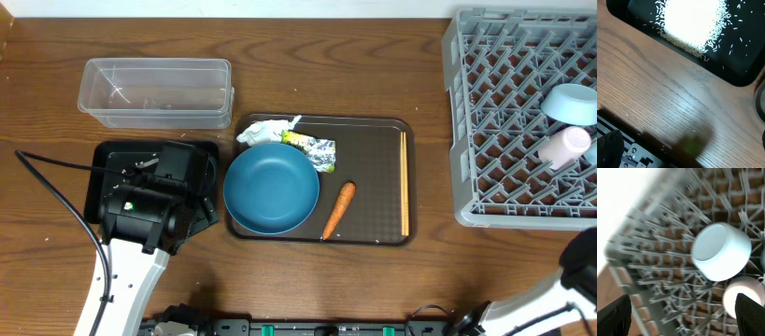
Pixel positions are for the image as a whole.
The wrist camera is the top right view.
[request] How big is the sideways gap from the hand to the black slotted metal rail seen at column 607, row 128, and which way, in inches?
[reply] Probably 6.8 in left.
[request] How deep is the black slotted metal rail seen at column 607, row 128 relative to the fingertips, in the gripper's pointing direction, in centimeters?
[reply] About 16.3 cm.
